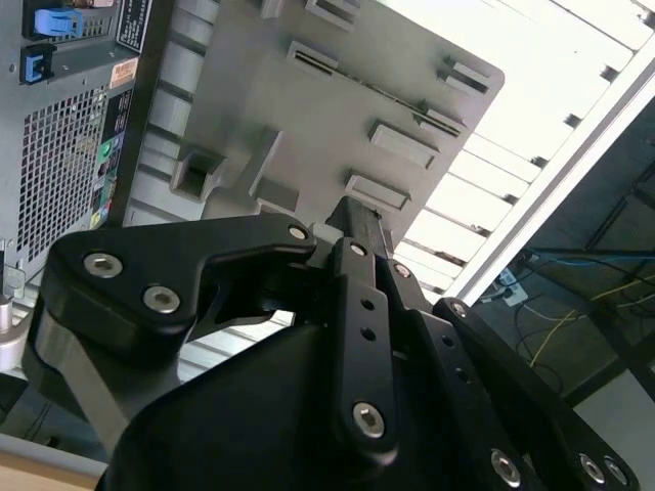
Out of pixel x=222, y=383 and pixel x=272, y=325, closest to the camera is pixel x=222, y=383.
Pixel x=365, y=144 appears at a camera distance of 33.8 centimeters.
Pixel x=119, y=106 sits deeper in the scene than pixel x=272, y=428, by 23.7 centimeters.
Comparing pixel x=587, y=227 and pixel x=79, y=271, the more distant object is pixel x=587, y=227.
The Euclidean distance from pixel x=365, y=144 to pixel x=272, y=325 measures 23.7 centimeters.
